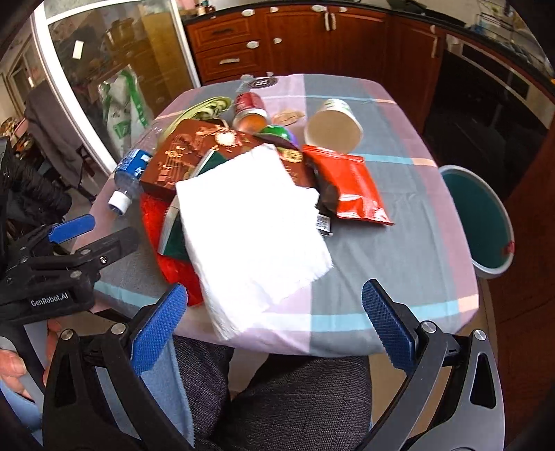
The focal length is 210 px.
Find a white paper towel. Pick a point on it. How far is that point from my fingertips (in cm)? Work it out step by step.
Where the fingertips would meet: at (276, 283), depth ≈ 12.9 cm
White paper towel: at (250, 226), depth ≈ 16.6 cm
Forward = object depth − fingertip depth = 16.6 − 12.9 = 3.7 cm
Right of the fingertips ≈ -2.0 cm
Down from the fingertips ≈ -3.5 cm
Distance = √(forward² + right² + down²) = √(3.7² + (-2.0)² + (-3.5)²) = 5.5 cm
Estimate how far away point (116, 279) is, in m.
0.207
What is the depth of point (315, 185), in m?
0.218
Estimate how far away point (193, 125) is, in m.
0.215
